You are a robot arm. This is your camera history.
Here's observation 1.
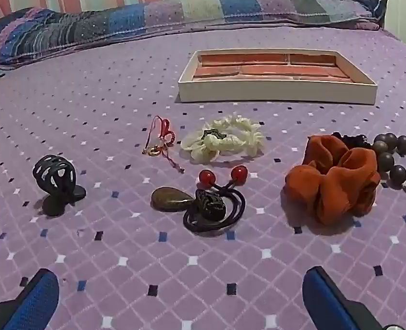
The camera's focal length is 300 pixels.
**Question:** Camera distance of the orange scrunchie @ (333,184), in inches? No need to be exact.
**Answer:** about 8 inches

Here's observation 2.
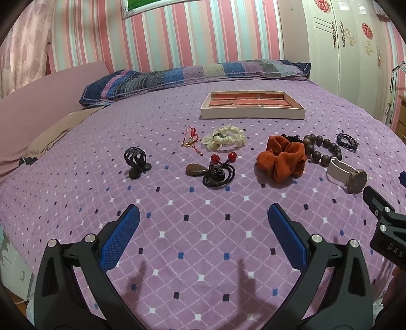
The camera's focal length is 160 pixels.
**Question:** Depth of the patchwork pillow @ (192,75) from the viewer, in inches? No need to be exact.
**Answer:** about 44 inches

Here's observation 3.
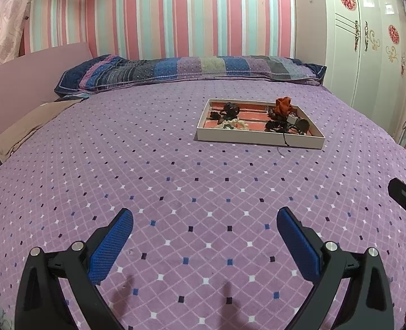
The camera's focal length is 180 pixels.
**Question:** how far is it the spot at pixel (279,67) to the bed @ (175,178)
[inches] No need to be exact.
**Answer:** about 48 inches

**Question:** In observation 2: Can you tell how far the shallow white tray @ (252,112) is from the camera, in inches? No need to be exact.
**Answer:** about 17 inches

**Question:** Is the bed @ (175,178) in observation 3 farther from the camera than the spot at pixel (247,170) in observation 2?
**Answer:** yes

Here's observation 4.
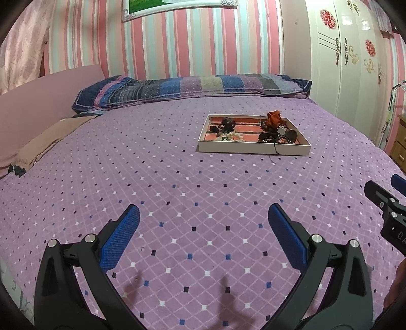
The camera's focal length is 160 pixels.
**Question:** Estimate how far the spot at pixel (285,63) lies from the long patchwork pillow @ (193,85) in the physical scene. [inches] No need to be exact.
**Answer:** about 49 inches

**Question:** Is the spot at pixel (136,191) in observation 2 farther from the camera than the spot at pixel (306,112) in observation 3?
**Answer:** no

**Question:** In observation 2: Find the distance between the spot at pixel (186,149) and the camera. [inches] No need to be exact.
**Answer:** about 13 inches

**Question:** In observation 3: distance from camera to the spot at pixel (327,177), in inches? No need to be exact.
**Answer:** about 12 inches

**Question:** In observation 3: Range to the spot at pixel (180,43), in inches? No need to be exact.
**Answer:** about 56 inches

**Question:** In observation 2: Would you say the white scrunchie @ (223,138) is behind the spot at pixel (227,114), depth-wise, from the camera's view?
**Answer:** no

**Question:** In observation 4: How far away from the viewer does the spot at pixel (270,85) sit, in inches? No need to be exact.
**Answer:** about 44 inches

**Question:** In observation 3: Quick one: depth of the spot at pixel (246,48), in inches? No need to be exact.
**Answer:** about 56 inches

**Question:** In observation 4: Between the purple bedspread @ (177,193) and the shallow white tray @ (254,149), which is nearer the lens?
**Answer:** the purple bedspread

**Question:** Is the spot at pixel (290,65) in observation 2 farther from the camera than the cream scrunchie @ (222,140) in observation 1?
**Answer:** yes

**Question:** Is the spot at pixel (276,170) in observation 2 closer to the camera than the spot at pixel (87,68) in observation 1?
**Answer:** yes

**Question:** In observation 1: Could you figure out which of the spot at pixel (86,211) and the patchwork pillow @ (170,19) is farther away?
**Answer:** the patchwork pillow @ (170,19)

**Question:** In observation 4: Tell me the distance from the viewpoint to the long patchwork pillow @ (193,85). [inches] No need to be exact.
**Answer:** about 43 inches

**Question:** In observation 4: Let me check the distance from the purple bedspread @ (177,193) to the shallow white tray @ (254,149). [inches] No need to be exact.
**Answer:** about 9 inches

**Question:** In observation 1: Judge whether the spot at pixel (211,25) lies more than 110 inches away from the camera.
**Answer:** no

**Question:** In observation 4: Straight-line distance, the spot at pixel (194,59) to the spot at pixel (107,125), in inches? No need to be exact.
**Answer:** about 50 inches

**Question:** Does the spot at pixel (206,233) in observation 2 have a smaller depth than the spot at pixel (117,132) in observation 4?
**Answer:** yes

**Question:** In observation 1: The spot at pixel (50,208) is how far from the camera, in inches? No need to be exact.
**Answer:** about 10 inches

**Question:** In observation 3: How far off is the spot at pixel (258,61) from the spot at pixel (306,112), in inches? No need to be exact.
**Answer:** about 29 inches

